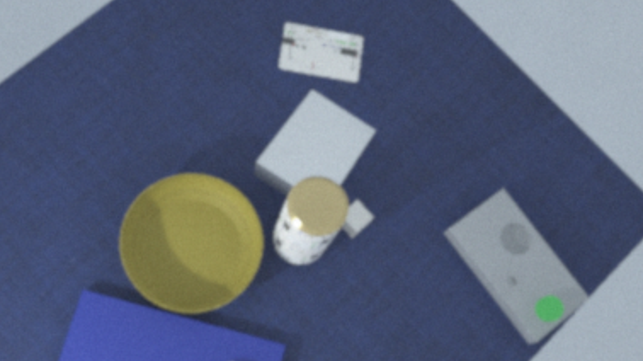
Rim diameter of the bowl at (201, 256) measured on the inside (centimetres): 13.1
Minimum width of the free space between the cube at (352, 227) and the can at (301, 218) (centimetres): 1.7
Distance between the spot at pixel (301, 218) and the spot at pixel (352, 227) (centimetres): 13.0
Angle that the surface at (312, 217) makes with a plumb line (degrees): 89
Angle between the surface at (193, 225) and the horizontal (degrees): 0
